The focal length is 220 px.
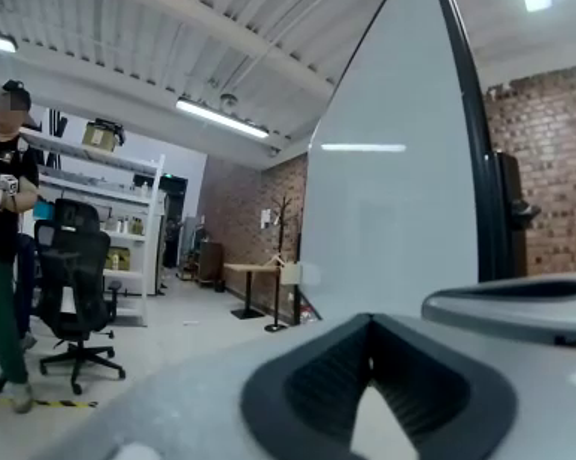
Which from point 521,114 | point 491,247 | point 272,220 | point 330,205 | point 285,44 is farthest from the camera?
point 272,220

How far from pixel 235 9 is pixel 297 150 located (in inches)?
65.25

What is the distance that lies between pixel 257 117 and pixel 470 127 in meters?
2.801

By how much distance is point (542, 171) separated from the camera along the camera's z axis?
72.4cm

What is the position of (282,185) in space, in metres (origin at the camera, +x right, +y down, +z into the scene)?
(-0.075, -0.543, 2.806)

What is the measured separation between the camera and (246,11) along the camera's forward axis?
1188 mm

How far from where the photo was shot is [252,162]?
307.8cm

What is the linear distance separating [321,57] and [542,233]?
2.050 meters

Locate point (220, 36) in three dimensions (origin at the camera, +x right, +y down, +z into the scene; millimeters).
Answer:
(-564, -1304, 1288)

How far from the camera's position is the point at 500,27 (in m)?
0.686

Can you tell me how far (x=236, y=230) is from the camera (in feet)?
11.852

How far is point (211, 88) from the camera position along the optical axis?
209.9 centimetres

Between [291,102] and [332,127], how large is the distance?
1764mm

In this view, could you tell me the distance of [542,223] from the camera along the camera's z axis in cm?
73.7

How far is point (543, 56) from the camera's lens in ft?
1.922

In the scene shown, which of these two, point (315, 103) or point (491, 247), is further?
point (315, 103)

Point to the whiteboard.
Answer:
(388, 184)

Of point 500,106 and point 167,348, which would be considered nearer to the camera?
point 500,106
